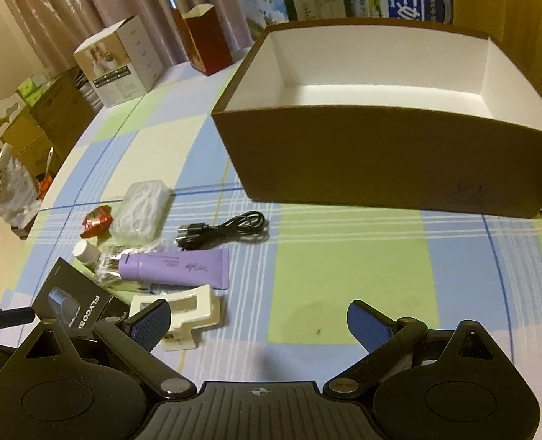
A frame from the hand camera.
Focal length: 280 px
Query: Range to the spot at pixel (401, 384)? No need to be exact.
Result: 5 cm.
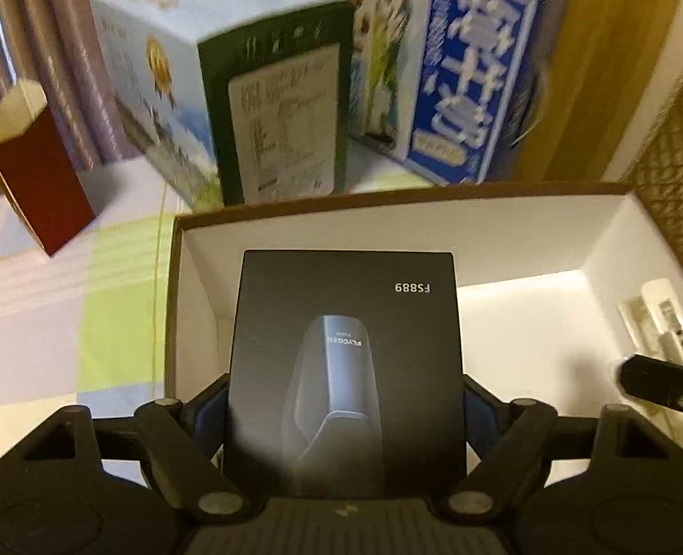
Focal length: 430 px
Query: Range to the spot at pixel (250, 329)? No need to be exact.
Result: 14 cm.
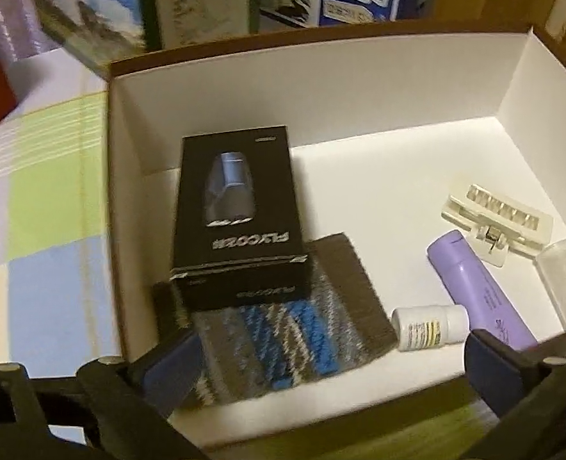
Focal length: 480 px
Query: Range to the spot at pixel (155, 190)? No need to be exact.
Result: 37 cm.
